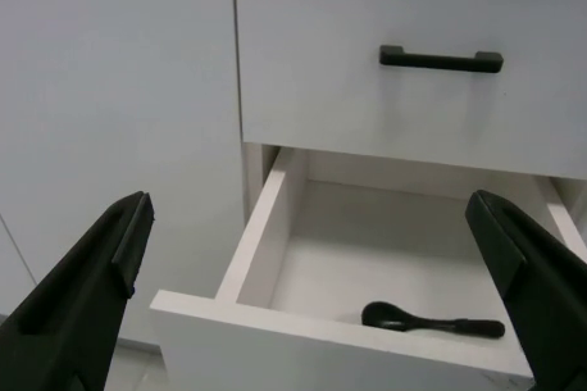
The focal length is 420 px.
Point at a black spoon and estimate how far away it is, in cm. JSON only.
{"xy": [383, 317], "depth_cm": 48.7}
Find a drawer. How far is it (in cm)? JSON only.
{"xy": [544, 118], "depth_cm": 39.1}
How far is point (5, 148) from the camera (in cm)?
53.6
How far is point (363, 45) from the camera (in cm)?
38.2
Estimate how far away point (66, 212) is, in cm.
58.1
